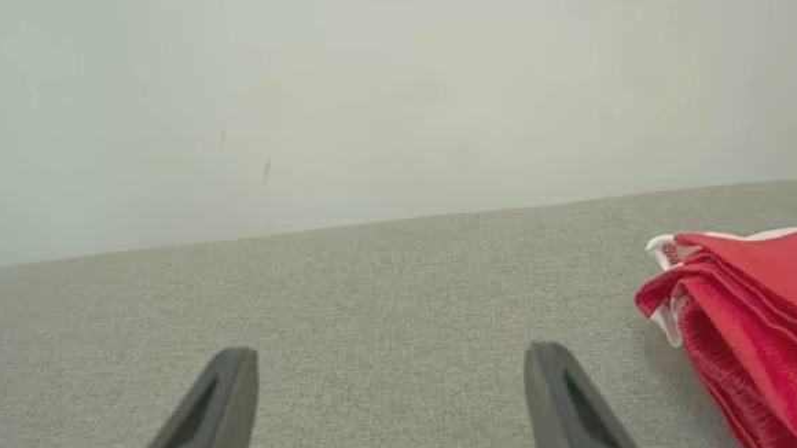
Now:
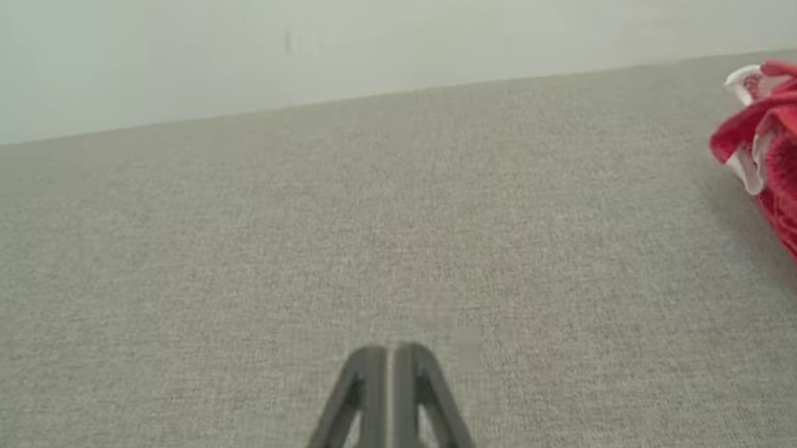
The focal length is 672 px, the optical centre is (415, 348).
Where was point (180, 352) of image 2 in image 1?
out of view
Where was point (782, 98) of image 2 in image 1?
[689, 269]
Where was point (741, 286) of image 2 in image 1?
[668, 431]
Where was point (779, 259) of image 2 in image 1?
[704, 403]
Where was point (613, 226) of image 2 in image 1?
hidden
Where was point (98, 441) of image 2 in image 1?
out of view
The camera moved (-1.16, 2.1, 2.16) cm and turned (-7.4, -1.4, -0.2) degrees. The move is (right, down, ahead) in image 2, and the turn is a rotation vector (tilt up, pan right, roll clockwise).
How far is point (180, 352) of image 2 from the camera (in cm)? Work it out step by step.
In image 1: out of view, so can't triangulate
Depth ≈ 24.7 cm
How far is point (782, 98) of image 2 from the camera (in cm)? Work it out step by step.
In image 1: (689, 269)
Lens distortion: small
Corrected for the turn = (689, 269) rotated by (7.4, 1.4, 0.2) degrees = (716, 179)
Shift in y = 179 − 98 = 81 px
Pixels from centre = 179 − 348 = -169 px
Depth = (focal length × move down − pixels from centre × move ahead) / shift = (672 × 2.1 − (-169) × 2.16) / 81 = (1411.2 − (-365.04)) / 81 = 1776.24 / 81 = 21.9 cm
